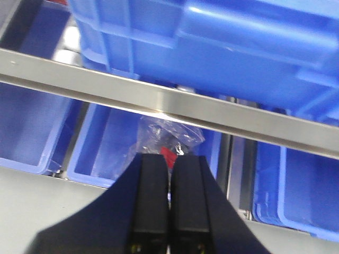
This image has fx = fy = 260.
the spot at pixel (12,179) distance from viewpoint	92.5 centimetres
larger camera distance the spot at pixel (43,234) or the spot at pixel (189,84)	the spot at pixel (189,84)
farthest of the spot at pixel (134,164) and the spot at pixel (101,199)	the spot at pixel (134,164)
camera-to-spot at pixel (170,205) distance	8.7 centimetres
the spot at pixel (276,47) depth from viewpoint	18.3 centimetres
